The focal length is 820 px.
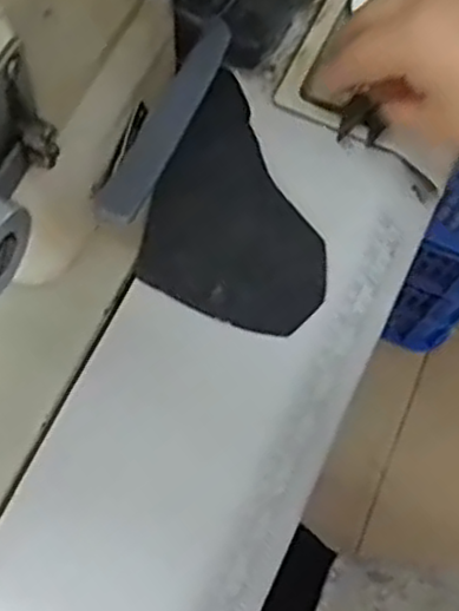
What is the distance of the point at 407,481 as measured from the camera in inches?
43.49

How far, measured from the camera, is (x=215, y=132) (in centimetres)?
43.4

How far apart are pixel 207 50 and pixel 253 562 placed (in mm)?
246

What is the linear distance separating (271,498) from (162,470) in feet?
0.17

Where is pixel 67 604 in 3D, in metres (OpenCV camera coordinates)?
(-0.071, 0.132, 0.351)

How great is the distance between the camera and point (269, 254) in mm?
414

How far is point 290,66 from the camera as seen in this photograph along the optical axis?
0.46 meters

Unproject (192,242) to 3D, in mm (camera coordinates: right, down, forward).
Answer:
(-19, -31, 412)

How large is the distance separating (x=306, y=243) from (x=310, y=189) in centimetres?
3.0

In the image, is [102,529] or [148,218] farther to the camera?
[148,218]

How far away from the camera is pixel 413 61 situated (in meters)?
0.35

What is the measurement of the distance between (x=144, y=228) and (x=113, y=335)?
5.9cm

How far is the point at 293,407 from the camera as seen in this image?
0.40 metres

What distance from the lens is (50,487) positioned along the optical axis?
1.202 feet

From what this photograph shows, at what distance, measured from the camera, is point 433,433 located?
3.672 feet

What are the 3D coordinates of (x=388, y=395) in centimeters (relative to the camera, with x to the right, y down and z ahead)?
(21.0, 12.2, 112.0)

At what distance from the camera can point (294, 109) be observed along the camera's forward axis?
447mm

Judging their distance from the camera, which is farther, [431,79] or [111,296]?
[111,296]

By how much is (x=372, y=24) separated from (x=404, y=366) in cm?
80.0

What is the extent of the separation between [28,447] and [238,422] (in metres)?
0.10
